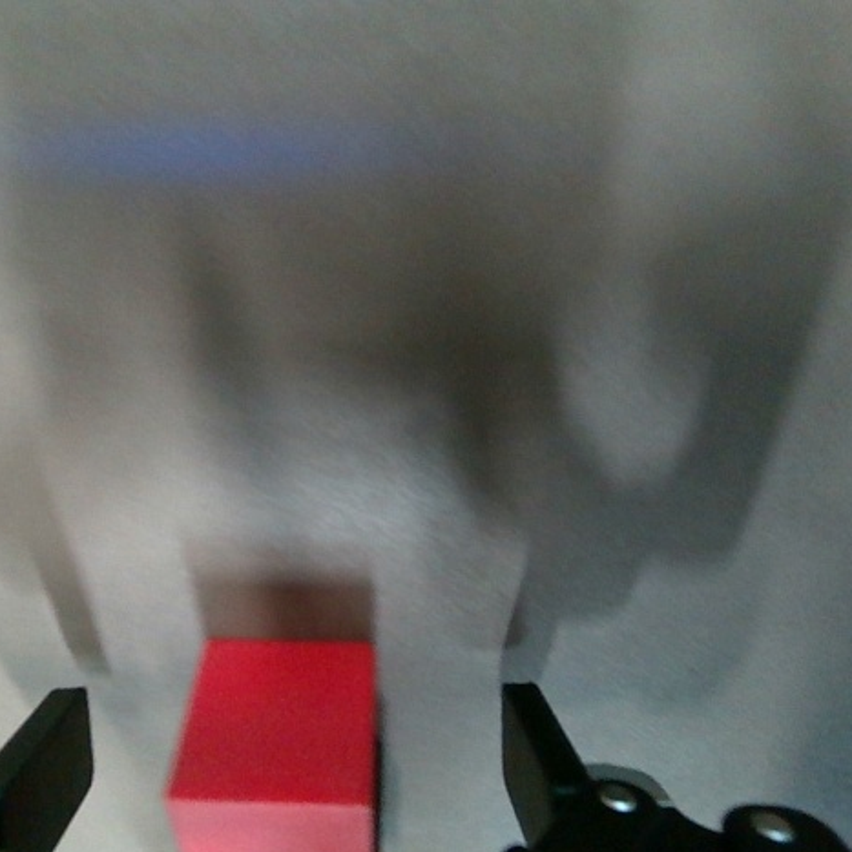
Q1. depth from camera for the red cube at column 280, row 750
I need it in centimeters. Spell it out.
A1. Thirteen centimetres.

